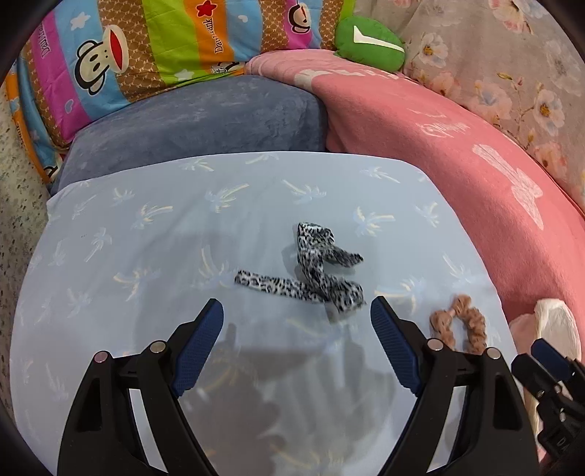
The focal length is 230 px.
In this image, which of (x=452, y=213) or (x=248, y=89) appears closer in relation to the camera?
(x=452, y=213)

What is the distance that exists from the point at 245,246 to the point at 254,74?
77.4 centimetres

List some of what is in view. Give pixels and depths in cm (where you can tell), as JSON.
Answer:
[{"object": "light blue table cloth", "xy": [146, 238], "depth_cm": 19.9}, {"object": "blue-grey cushion", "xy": [197, 121], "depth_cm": 40.1}, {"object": "green cushion", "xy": [369, 44]}, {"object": "leopard-print hair tie", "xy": [314, 271]}, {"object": "striped monkey-print pillow", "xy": [146, 44]}]

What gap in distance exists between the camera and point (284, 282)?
0.18m

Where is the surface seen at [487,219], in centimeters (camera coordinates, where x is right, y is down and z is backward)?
(32.6, -3.5, -28.5)

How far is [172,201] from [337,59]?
904mm

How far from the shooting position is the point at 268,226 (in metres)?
0.22

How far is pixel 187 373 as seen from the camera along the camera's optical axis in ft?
0.22

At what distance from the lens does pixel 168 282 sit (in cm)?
17.4

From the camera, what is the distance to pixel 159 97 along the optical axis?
51.4cm

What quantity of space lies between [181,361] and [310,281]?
0.395 ft

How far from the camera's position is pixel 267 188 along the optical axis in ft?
0.83

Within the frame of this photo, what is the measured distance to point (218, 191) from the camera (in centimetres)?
24.4

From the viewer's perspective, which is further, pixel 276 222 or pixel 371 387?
pixel 276 222

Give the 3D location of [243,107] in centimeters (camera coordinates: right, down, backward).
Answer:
(-12.7, -31.0, -45.5)

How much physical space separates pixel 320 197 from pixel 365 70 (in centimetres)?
70.7

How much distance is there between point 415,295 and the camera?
0.18m

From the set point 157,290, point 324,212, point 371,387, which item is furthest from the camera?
point 324,212
